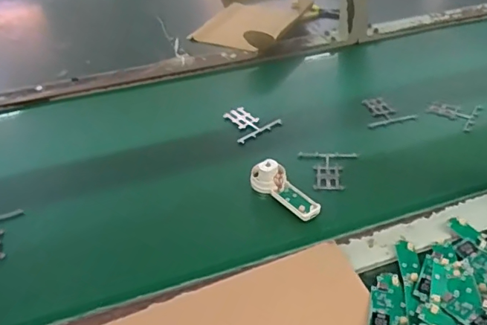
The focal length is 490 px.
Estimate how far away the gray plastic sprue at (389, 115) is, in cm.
68.0
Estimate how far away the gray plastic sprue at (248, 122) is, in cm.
66.3
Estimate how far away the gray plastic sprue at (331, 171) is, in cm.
58.2
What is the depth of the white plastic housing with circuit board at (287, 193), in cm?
53.6
